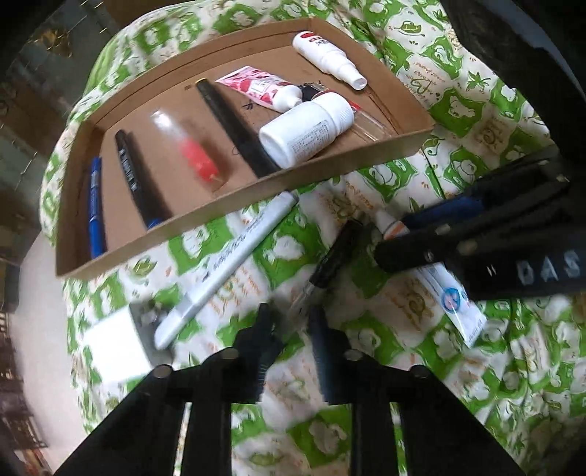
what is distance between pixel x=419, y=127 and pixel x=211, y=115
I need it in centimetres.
~16.6 centimetres
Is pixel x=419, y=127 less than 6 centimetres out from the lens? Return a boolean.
false
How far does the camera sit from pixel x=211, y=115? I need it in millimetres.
~160 millimetres
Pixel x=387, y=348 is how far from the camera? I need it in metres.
~0.116 metres
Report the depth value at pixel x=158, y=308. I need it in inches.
~5.1 inches
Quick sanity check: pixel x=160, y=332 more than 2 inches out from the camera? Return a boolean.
true
